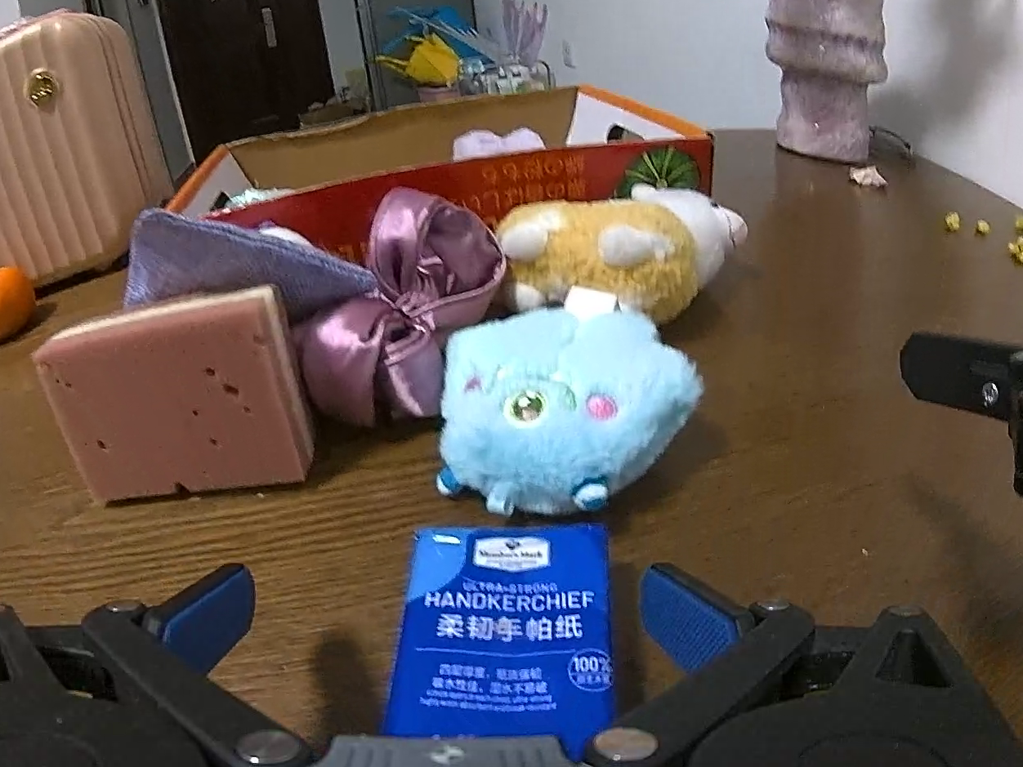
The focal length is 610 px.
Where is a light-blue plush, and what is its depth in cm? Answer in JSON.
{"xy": [564, 412], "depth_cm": 18.6}
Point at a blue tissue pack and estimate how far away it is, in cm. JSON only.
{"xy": [500, 629], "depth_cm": 14.0}
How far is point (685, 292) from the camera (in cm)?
25.8
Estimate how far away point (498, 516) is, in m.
0.205
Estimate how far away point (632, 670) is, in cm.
15.3
